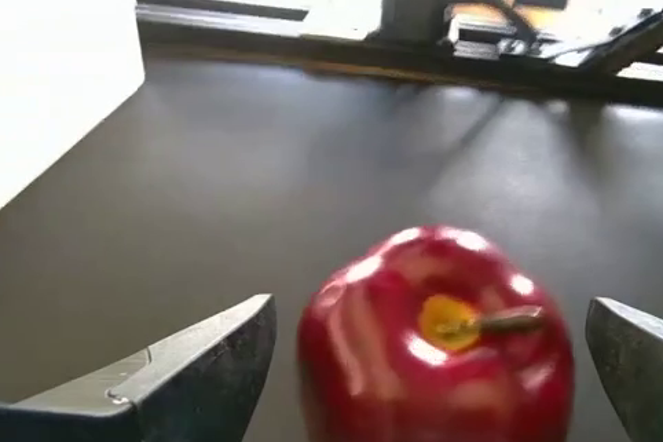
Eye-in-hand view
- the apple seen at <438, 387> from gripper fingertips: 2.3 centimeters
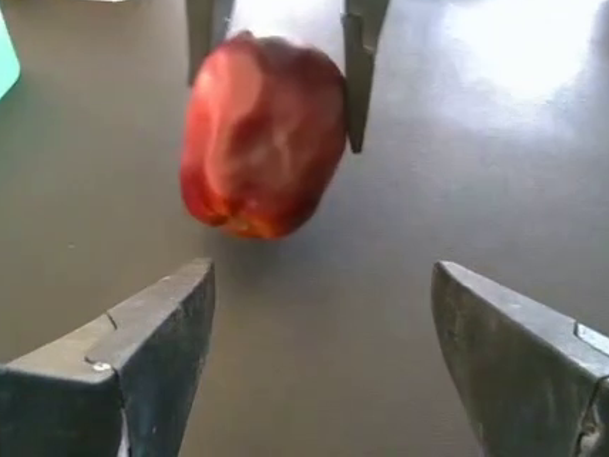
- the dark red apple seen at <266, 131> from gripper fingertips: 6.0 centimeters
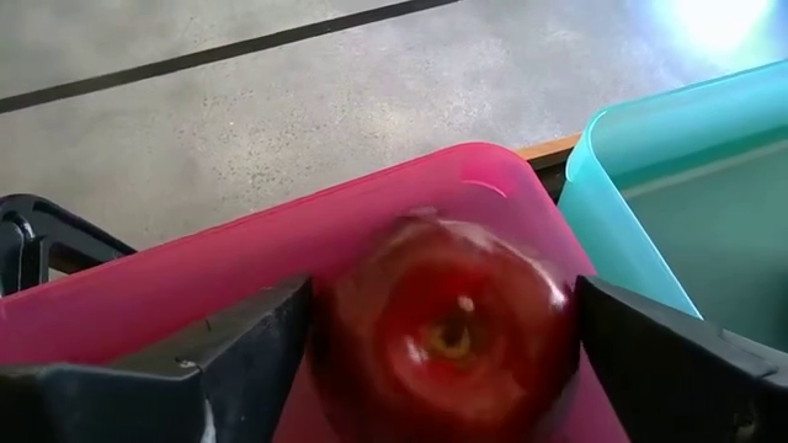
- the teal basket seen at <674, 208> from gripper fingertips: 15.3 centimeters
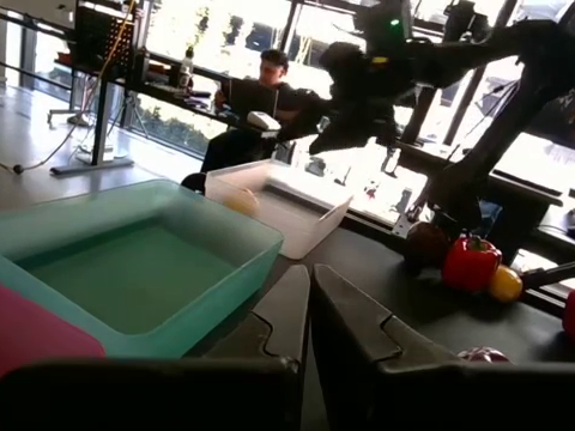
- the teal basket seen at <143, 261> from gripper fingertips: 34.9 centimeters
